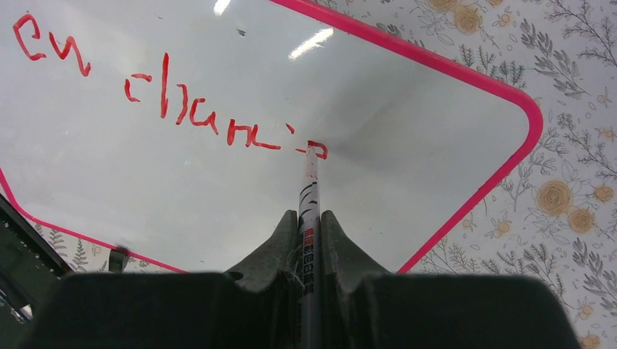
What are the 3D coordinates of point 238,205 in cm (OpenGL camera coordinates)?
(-5.6, -2.1, -24.2)

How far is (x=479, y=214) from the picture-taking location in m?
0.354

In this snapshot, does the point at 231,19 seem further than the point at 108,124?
No

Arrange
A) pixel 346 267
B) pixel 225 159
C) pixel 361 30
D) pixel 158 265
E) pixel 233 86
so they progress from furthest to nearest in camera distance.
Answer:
pixel 158 265
pixel 225 159
pixel 233 86
pixel 361 30
pixel 346 267

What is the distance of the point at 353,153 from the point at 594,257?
36.1cm

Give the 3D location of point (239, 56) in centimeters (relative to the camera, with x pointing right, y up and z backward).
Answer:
(-3.8, 6.3, -16.2)

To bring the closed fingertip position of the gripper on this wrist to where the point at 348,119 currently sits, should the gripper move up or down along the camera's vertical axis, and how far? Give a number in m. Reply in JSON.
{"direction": "up", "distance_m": 0.051}

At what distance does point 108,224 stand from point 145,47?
209 millimetres

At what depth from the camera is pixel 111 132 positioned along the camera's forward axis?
0.221m

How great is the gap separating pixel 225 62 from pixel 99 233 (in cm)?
26.2

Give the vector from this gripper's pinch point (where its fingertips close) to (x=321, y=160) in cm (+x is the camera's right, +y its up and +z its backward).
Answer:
(0.7, 2.9, -4.7)

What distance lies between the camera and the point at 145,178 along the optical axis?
0.245 metres

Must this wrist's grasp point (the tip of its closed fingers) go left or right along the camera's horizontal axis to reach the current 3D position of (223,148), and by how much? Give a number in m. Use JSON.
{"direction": "left", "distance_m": 0.058}

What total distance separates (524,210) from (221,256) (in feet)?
1.097

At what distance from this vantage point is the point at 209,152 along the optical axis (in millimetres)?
212

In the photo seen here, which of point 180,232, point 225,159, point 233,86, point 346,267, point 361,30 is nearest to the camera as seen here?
point 346,267

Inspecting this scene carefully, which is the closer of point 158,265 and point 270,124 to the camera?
point 270,124

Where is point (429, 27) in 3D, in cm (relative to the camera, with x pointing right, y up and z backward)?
(13.0, 16.6, -34.4)

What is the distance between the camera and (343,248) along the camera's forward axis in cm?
9.4

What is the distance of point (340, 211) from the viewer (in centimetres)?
22.0

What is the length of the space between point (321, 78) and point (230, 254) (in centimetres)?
19.3

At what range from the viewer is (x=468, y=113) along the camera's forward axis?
158 mm

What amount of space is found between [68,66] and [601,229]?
52.4cm

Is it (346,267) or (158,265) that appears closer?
(346,267)

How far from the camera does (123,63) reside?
18.0 centimetres

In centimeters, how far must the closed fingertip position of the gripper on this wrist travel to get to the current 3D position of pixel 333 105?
6.3

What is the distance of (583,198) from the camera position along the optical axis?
0.354 m
